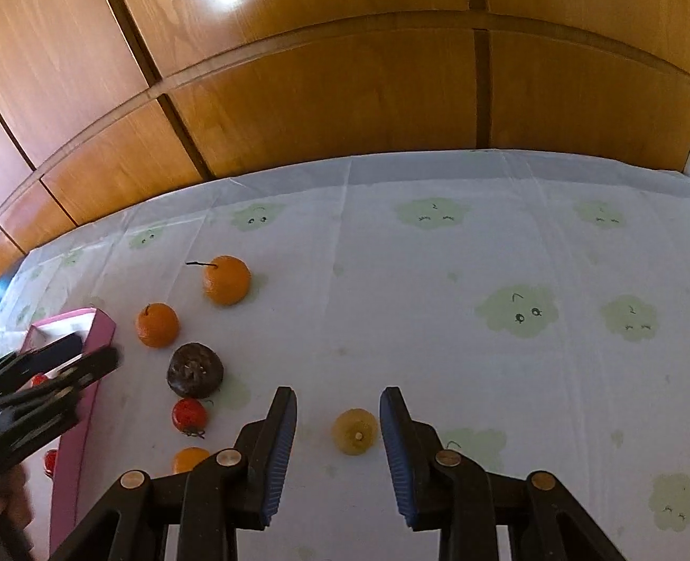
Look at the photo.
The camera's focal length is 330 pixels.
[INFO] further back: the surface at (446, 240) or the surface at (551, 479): The surface at (446, 240).
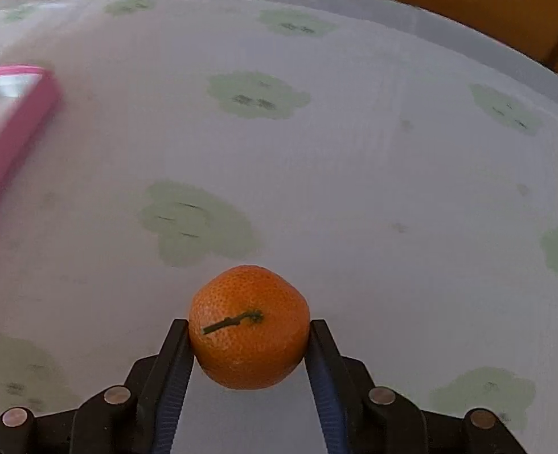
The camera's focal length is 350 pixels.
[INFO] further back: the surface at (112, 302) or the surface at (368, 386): The surface at (112, 302).
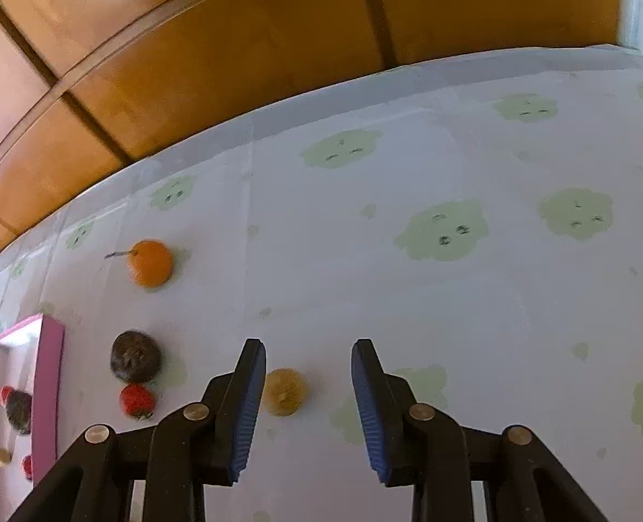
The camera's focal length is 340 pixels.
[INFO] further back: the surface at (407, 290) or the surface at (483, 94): The surface at (483, 94).
